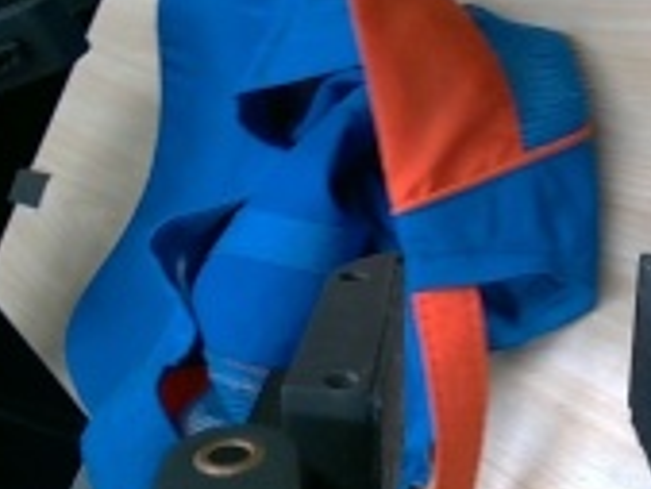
So how far away from us is the point at (109, 386) in this picture?
[a] 20.6 inches [b] 12.1 inches
Answer: [b] 12.1 inches
For this image, determine the depth of the point at (306, 32).
[a] 9.6 inches [b] 6.4 inches
Answer: [a] 9.6 inches
I'd like to know the distance between the point at (306, 32) and the point at (521, 317).
[a] 4.2 inches [b] 16.4 inches [c] 8.3 inches [d] 2.1 inches
Answer: [a] 4.2 inches
At what distance from the camera does the point at (521, 317) appear?
[a] 7.7 inches [b] 18.2 inches [c] 11.8 inches [d] 5.0 inches
Answer: [a] 7.7 inches
Roughly how far is the point at (468, 433) from the point at (602, 463) in the actual scene?
[a] 2.2 inches [b] 3.9 inches [c] 1.2 inches
Answer: [c] 1.2 inches
Which is closer to the camera if you compare the point at (348, 144) and the point at (421, 232)?
[a] the point at (421, 232) [b] the point at (348, 144)
Answer: [a] the point at (421, 232)
What distance is the point at (602, 463) from the camera at?
[a] 3.9 inches [b] 1.2 inches [c] 7.0 inches [d] 2.2 inches
Answer: [c] 7.0 inches
